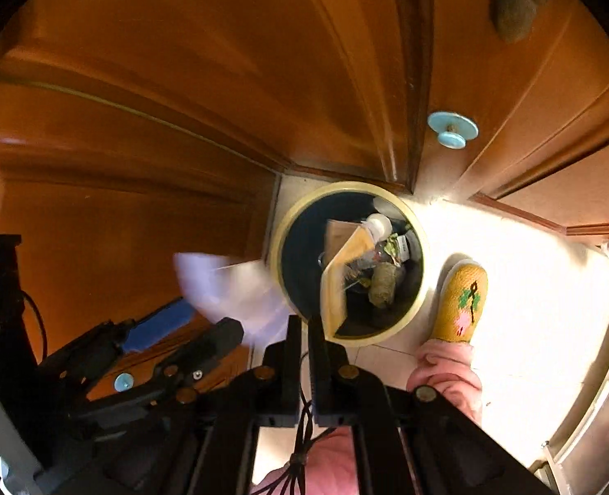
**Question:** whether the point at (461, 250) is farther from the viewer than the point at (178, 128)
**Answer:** Yes

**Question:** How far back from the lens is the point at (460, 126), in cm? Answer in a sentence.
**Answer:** The estimated depth of the point at (460, 126) from the camera is 12.6 cm.

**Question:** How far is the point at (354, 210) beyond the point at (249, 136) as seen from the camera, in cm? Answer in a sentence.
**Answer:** Subtracting the depth of the point at (249, 136) from that of the point at (354, 210) gives 15.1 cm.

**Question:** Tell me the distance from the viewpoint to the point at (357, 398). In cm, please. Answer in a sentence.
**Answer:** As far as I can tell, the point at (357, 398) is 6.7 cm from the camera.

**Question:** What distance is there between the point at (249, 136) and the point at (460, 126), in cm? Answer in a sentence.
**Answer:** In the real scene, the point at (249, 136) and the point at (460, 126) are separated by 27.7 cm, point to point.

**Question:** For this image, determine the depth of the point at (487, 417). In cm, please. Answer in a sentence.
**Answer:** From the viewpoint of this photo, the point at (487, 417) is 43.6 cm away.

